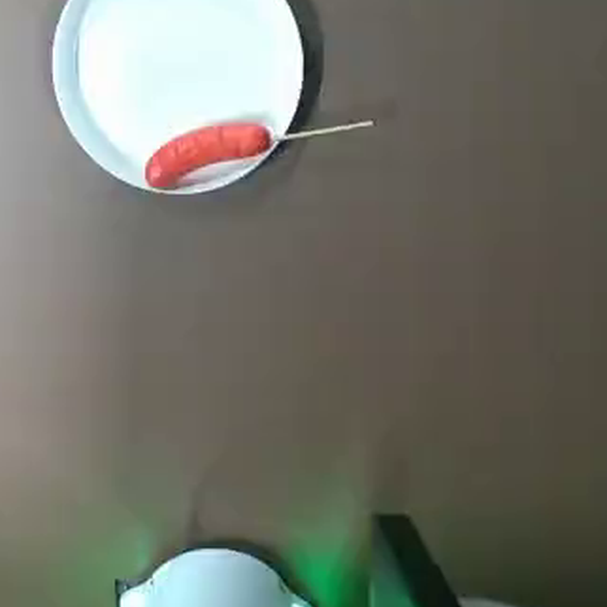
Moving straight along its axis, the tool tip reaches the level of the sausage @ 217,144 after 39.8 centimetres.
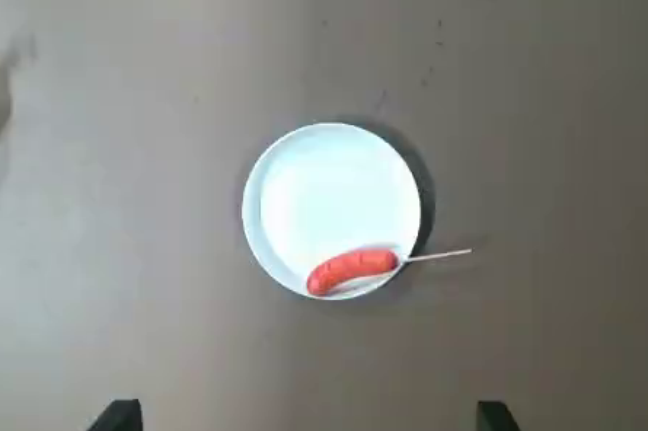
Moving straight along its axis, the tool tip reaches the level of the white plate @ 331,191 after 44.4 centimetres.
